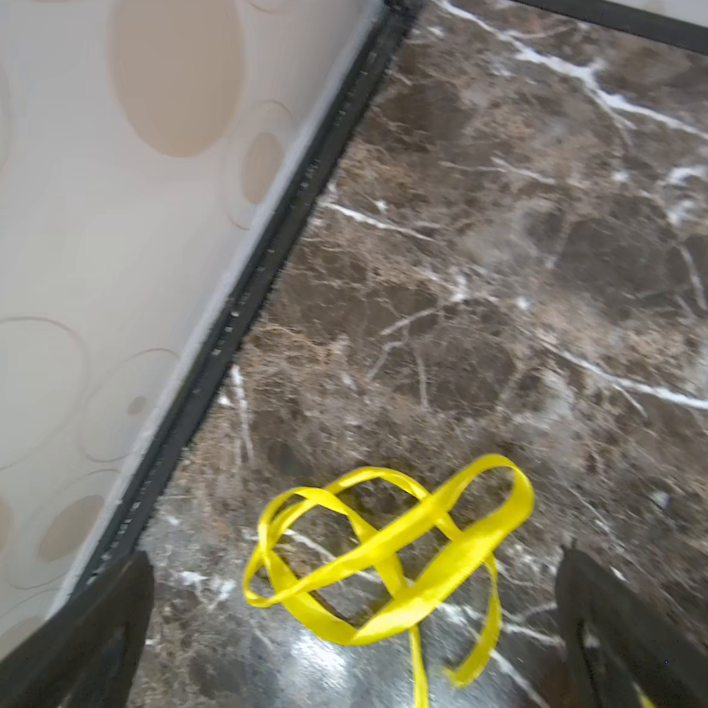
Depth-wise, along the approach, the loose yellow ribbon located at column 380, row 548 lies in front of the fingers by 11 cm.
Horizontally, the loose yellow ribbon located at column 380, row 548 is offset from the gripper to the right.
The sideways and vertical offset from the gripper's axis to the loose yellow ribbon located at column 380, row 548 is 2 cm right and 14 cm down.
